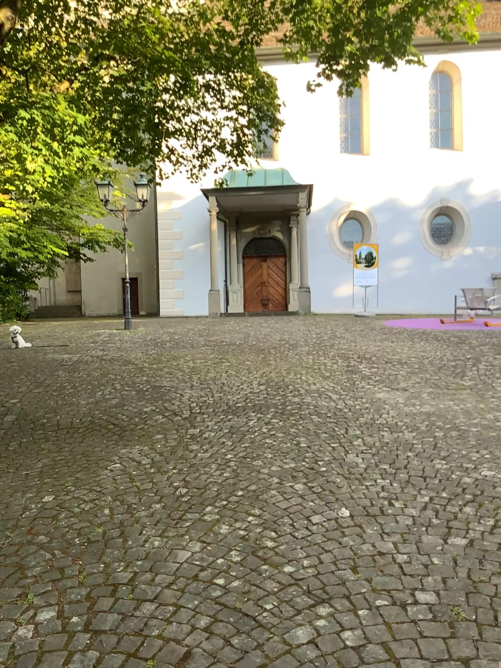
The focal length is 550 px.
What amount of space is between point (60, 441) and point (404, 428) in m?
2.88

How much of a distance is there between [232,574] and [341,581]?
0.45 meters

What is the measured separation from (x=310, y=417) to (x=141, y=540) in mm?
2366

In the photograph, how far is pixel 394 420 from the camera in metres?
4.48

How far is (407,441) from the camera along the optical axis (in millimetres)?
3938

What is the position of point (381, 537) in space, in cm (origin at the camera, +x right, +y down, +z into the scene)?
(61, 98, 257)

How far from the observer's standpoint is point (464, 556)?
93.4 inches

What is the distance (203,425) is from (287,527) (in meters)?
2.22

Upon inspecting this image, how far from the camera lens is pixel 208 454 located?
400 centimetres

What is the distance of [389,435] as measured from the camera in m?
4.09

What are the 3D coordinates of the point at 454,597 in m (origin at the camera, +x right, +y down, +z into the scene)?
(0.77, 1.02, 2.08)

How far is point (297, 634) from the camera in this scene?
1.92 m

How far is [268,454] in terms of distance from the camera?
389 cm

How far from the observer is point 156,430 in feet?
15.8

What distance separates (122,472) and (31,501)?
605 millimetres

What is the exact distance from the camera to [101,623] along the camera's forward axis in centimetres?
207

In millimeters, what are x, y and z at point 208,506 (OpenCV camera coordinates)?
(-223, 984, 3035)
